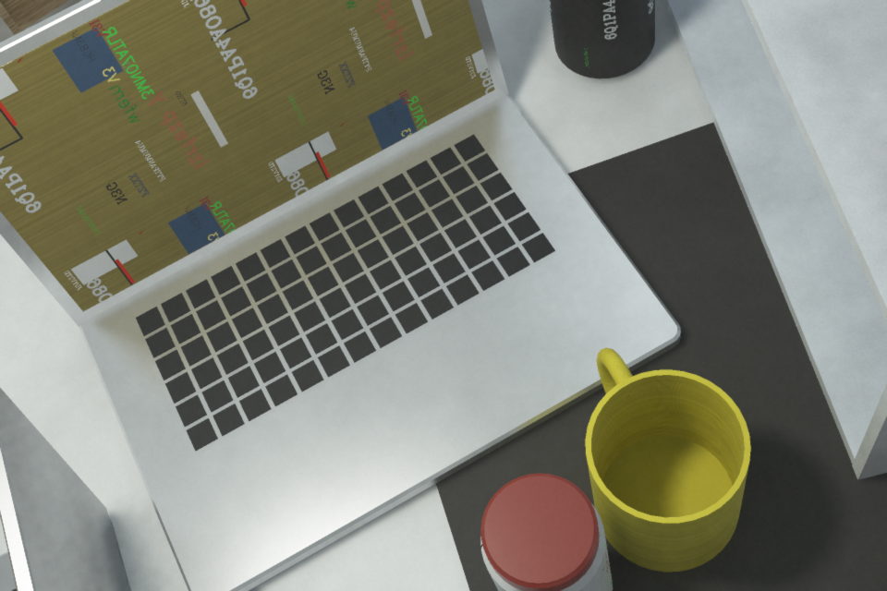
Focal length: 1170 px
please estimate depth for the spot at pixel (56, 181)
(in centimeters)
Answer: 71.7
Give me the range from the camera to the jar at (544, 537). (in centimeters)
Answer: 56.2
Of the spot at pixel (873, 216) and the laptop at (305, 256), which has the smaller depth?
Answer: spot at pixel (873, 216)
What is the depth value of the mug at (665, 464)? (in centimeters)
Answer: 69.4
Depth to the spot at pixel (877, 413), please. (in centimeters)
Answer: 60.3
